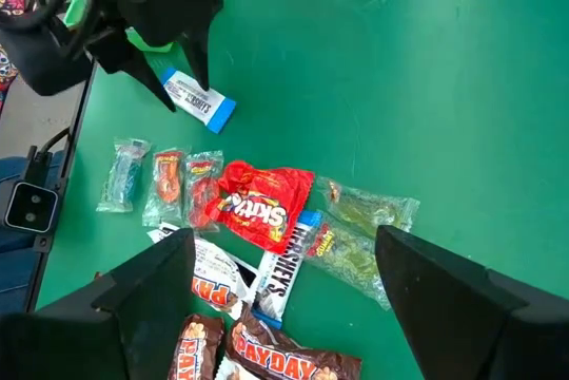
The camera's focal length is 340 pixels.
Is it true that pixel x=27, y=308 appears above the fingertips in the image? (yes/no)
No.

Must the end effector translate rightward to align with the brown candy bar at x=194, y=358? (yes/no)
No.

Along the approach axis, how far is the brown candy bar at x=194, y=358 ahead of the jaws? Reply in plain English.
The gripper's remaining advance to be level with the brown candy bar at x=194, y=358 is 8.3 centimeters.

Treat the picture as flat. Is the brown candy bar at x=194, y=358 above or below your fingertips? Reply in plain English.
The brown candy bar at x=194, y=358 appears below the fingertips in the picture.

